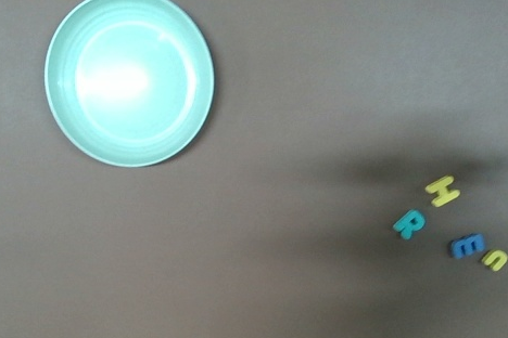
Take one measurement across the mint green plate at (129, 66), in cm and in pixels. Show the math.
Actual size: about 19.8 cm
Edges: (46, 78), (213, 78)
Size in the image = 213 - 46 = 167 px
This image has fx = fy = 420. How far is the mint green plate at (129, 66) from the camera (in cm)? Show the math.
Distance from the camera = focal length * actual size / size in the image = 420 * 19.8 / 167 = 49.8 cm
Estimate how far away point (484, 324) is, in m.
0.584
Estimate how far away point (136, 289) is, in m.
0.588
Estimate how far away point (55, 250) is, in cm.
57.8
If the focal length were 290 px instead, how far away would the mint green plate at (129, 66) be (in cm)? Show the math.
Distance from the camera = focal length * actual size / size in the image = 290 * 19.8 / 167 = 34.4 cm
